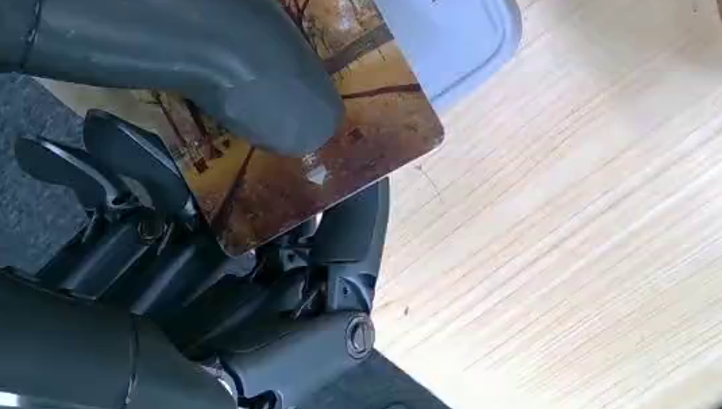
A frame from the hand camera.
- viewer distance to the card located at (369, 110): 127 millimetres
- point (400, 19) to point (350, 56) depth separation: 37 millimetres
- farther from camera (point (497, 303) vs point (378, 166)): Point (497, 303)
- Distance (point (378, 166), point (497, 303)): 135 millimetres
- dist the card located at (369, 110) to point (498, 26): 66 millimetres
- lens-to-point (622, 143) distance: 212 millimetres
